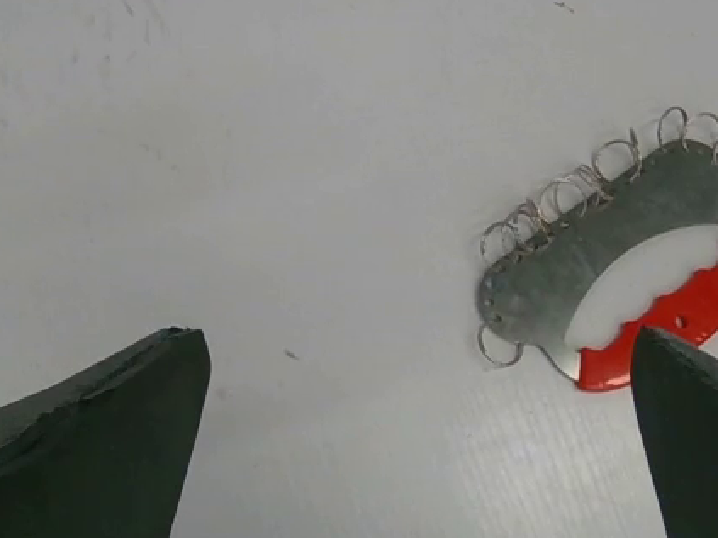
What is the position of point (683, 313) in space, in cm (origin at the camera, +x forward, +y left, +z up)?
(34.0, -15.5, -2.1)

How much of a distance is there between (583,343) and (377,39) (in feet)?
0.62

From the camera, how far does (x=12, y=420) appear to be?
9.8 centimetres

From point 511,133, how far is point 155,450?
0.29m

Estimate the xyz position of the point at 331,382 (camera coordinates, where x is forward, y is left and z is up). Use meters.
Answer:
(0.343, 0.012, -0.052)

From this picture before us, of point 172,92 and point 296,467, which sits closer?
point 296,467

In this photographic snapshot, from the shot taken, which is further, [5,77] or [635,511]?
[5,77]

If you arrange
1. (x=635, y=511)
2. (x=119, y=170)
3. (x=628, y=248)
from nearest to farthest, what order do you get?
(x=635, y=511) → (x=628, y=248) → (x=119, y=170)

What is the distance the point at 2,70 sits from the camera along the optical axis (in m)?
0.40

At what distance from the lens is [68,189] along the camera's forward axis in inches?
14.78

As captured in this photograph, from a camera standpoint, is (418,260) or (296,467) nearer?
(296,467)

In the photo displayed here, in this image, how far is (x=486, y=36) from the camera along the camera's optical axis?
15.19 inches

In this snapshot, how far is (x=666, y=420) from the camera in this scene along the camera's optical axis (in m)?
0.12

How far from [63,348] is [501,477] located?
0.688ft

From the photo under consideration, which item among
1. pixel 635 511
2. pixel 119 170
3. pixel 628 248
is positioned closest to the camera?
pixel 635 511

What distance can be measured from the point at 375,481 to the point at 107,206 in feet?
0.61

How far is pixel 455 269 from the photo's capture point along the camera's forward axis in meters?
0.35

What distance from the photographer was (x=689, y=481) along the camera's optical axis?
11.2 centimetres

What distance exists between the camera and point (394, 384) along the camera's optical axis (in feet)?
1.12

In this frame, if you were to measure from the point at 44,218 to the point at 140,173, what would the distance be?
0.163 feet

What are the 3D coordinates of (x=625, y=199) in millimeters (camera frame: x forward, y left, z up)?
(357, -133, 35)

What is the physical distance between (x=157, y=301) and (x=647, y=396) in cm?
26.9

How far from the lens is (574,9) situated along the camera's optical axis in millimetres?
388
